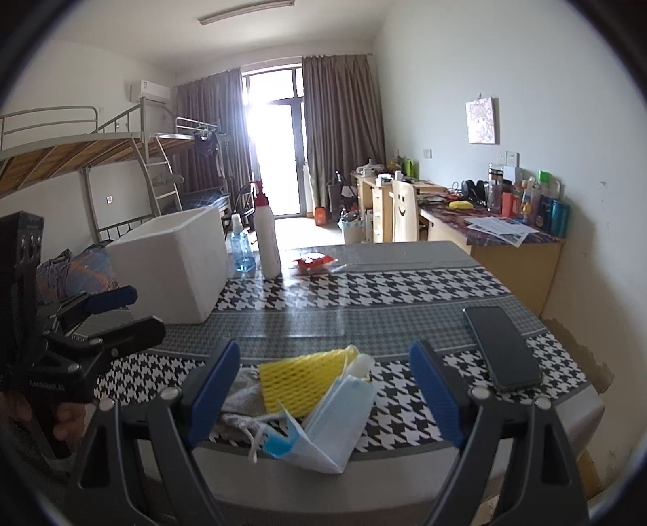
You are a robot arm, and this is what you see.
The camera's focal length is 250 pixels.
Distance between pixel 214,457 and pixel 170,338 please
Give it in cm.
23.0
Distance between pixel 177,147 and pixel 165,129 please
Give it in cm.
106.6
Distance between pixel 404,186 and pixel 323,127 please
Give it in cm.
284.9
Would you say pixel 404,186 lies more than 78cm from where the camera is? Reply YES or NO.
YES
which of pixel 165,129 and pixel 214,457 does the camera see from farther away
pixel 165,129
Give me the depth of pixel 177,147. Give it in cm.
248.6
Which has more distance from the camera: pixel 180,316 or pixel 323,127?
pixel 323,127
